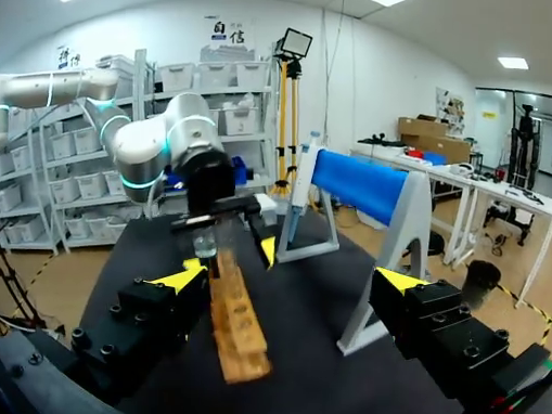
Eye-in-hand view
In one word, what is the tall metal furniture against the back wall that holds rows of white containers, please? Shelves
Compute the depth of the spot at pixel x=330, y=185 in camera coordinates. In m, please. 0.38
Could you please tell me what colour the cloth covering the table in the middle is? The cloth covering the table is black.
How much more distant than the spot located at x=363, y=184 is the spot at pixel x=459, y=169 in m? 1.00
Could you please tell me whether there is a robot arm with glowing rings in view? Yes, there is.
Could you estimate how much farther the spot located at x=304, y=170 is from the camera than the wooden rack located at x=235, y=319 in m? 0.14
